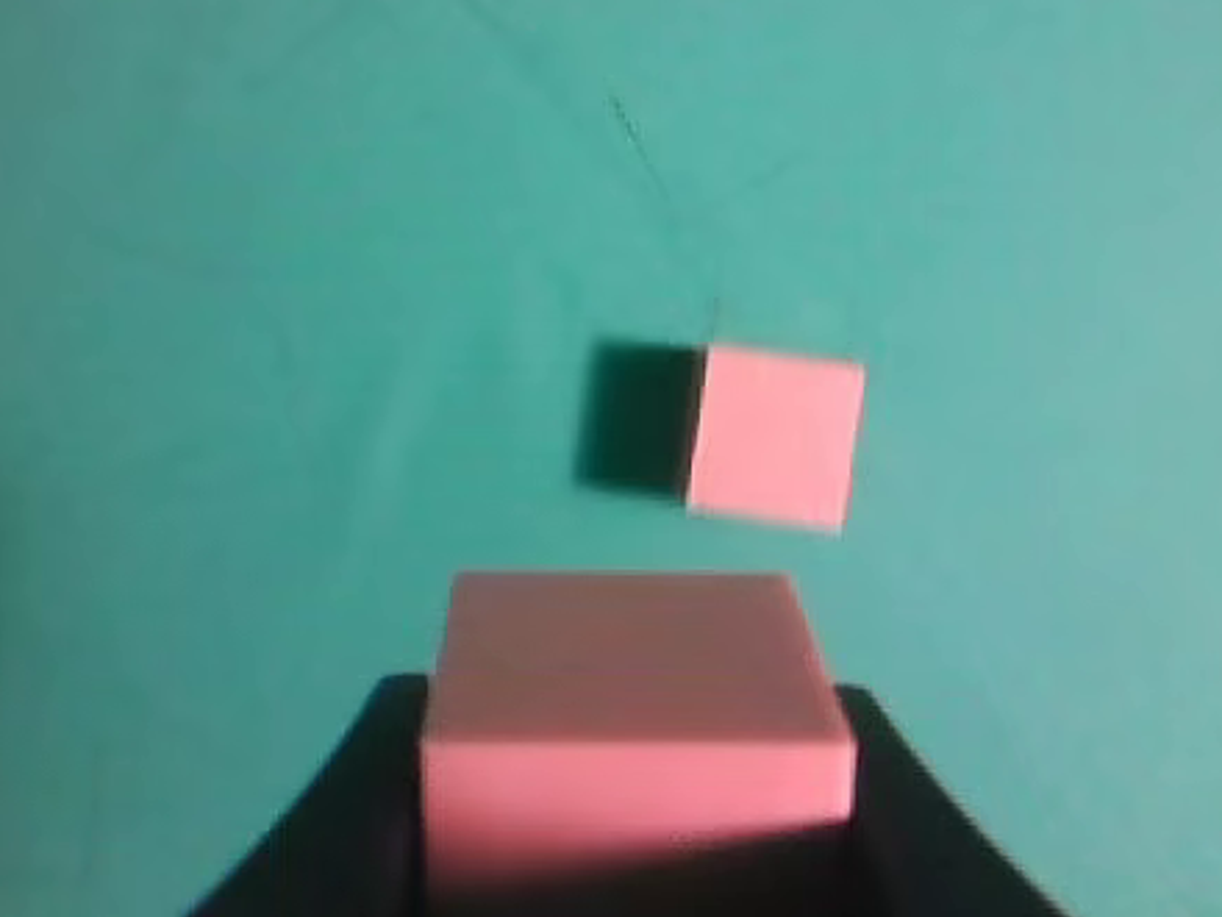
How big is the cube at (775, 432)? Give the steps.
Actual span ≈ 3.3 cm
Endpoints: (763, 518), (787, 353)
Span in the image = √((787 - 763)² + (518 - 353)²) = 167 px
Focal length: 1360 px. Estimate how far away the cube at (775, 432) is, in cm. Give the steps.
Distance = focal length · actual span / span in the image = 1360 · 3.3 / 167 = 26.9 cm
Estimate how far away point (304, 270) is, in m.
0.284
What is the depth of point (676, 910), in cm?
9.5
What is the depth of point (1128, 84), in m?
0.295
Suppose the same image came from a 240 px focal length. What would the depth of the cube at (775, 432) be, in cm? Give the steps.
Distance = focal length · actual span / span in the image = 240 · 3.3 / 167 = 4.7 cm
